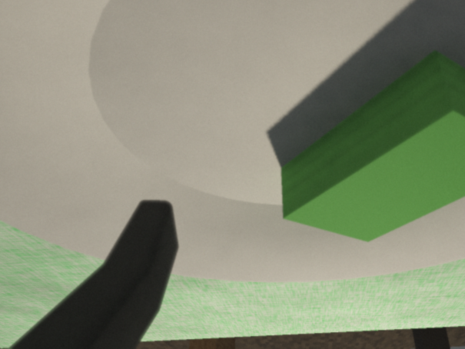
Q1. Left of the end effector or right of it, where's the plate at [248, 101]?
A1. Left.

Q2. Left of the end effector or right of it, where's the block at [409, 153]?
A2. Right.

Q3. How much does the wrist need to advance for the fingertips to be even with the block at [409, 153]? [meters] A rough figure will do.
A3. Around 0.03 m.

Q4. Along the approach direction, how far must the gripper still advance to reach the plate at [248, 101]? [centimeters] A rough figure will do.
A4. Around 4 cm.

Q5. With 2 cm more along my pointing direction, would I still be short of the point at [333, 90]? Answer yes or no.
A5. Yes.

